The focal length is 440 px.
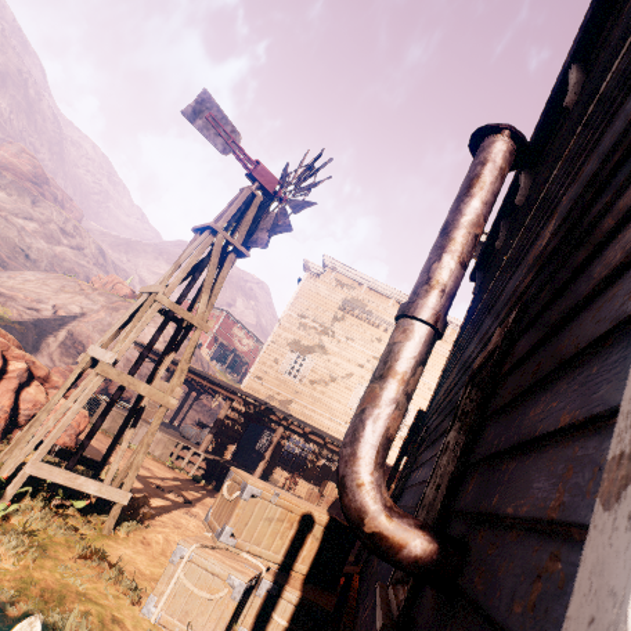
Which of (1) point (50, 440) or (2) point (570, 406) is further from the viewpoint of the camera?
(1) point (50, 440)

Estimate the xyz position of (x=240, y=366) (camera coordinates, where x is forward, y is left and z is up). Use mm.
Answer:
(59982, 9814, -6805)

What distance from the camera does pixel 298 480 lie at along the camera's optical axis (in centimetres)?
2090

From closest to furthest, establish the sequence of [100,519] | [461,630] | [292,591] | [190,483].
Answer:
1. [461,630]
2. [292,591]
3. [100,519]
4. [190,483]

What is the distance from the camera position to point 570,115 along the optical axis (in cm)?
427

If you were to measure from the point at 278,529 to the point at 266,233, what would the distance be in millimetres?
5729

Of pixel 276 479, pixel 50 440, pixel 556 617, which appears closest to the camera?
pixel 556 617

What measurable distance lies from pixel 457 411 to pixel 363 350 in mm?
20883

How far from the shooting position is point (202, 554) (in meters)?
5.34

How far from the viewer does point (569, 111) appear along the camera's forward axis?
4.68 metres

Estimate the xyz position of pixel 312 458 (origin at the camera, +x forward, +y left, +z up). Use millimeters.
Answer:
(21857, 86, -7107)

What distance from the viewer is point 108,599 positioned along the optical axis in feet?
17.0

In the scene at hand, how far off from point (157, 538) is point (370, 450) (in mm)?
7436

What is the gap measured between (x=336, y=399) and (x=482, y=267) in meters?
15.3

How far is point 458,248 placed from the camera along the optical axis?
1753 millimetres

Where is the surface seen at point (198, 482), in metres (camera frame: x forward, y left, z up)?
(17.04, 4.35, -6.33)

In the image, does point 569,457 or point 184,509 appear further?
point 184,509

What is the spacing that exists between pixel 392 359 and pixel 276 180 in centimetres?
864

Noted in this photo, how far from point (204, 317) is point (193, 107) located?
3.97 m

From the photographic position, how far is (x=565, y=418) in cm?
97

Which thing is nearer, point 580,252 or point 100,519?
point 580,252

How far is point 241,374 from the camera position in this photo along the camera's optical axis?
57763 mm

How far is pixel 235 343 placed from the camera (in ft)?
192
